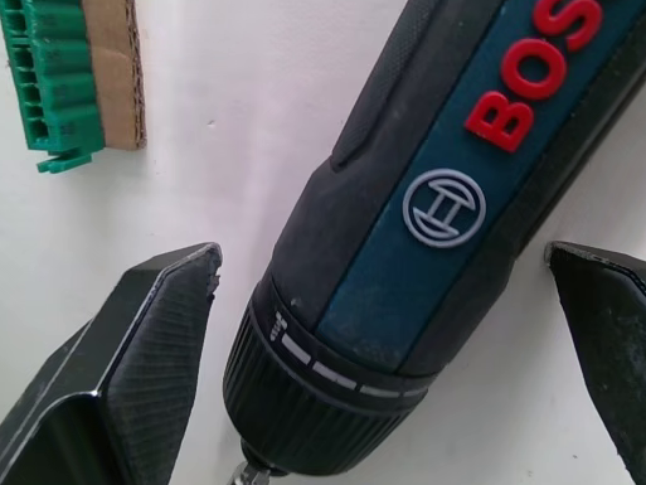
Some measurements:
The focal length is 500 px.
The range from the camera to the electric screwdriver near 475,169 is 0.07 m.
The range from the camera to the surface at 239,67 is 0.11 m.
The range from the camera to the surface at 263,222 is 0.12 m.
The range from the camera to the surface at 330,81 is 0.10 m.
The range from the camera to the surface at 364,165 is 0.08 m.
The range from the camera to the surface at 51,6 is 0.10 m.
